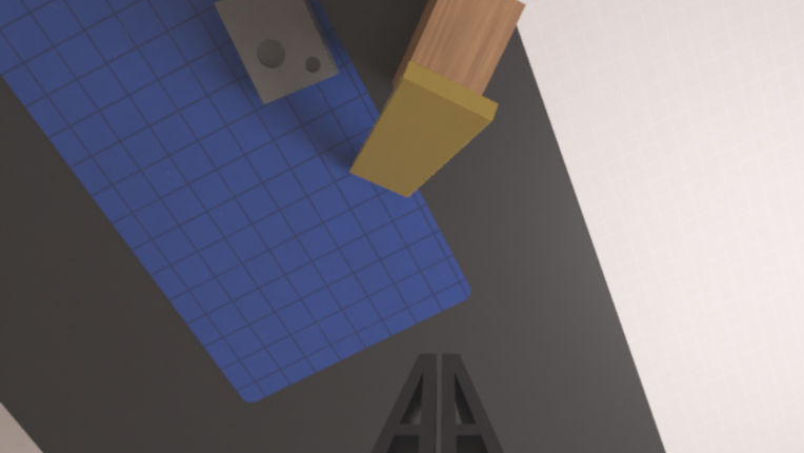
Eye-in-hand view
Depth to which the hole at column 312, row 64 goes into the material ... 6 mm
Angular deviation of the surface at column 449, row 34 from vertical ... 90°
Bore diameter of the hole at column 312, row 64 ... 13 mm
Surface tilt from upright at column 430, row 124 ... 32°
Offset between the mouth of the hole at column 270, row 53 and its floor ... 7 mm
